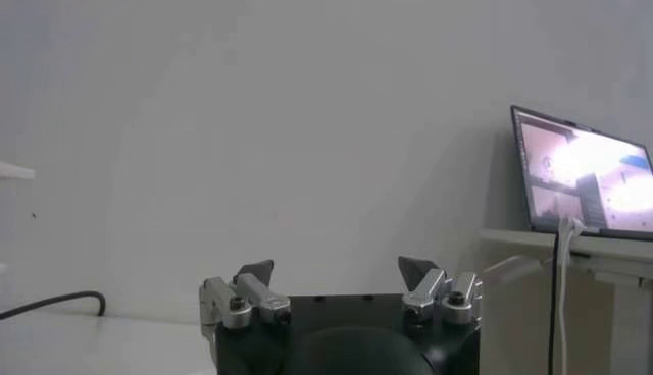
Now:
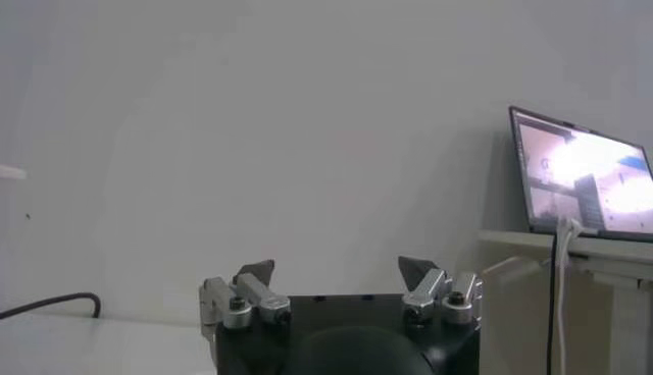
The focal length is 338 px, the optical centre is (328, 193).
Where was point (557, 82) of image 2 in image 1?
[559, 80]
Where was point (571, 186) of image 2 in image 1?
[573, 185]
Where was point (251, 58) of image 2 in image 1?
[253, 58]
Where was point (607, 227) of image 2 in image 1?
[609, 226]
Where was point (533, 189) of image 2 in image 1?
[534, 187]
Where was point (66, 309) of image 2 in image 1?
[70, 307]
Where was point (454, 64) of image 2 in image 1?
[455, 63]
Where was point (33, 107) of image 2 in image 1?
[37, 107]
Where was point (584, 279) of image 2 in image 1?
[585, 278]
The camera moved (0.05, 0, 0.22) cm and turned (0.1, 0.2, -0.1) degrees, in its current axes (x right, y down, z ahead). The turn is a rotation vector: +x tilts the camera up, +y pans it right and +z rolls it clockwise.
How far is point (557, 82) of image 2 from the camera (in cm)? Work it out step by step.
Same point in image 1: (559, 80)
Lens distortion: small
Without the rotation = (559, 80) rotated by (-0.1, -0.2, 0.1) degrees = (557, 81)
Parallax in y = 81 - 82 = -1 px, too small to triangulate
Estimated depth ≈ 77.5 cm
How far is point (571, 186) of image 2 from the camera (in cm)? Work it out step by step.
Same point in image 1: (573, 185)
Lens distortion: small
Without the rotation = (573, 185) rotated by (-0.1, -0.2, 0.1) degrees = (571, 186)
Parallax in x = 571 - 571 = 0 px, too small to triangulate
Estimated depth ≈ 64.7 cm
